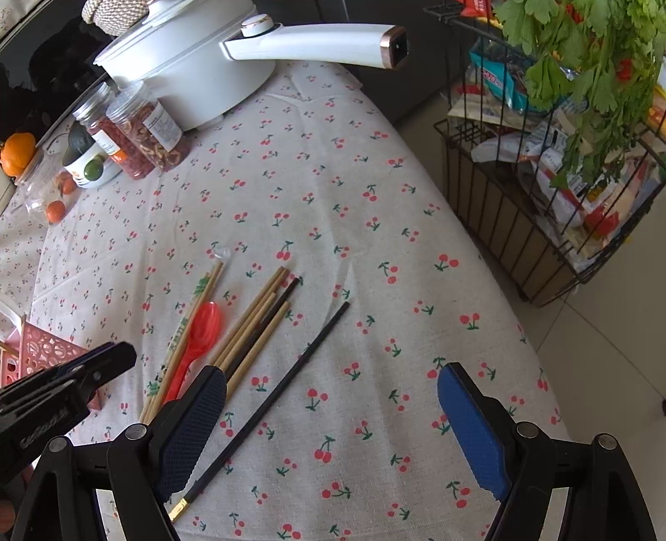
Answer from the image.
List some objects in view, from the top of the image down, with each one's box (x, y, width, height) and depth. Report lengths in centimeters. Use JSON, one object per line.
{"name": "white cooking pot", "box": [94, 0, 314, 130], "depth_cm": 26.6}
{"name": "black wire basket", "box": [425, 0, 241, 306], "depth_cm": 29.9}
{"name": "clear plastic jar", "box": [106, 81, 85, 91], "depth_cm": 26.4}
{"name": "clear plastic jar", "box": [72, 82, 82, 98], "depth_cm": 33.5}
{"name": "wooden chopstick", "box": [143, 261, 81, 163], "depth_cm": 24.7}
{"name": "wooden chopstick", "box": [209, 266, 79, 100], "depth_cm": 22.2}
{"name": "black chopstick", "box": [225, 278, 75, 103], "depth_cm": 22.0}
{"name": "wooden chopstick", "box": [219, 293, 58, 79], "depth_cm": 22.3}
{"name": "wooden chopstick", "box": [226, 301, 65, 101], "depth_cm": 20.6}
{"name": "red plastic spoon", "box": [164, 302, 57, 100], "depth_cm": 22.8}

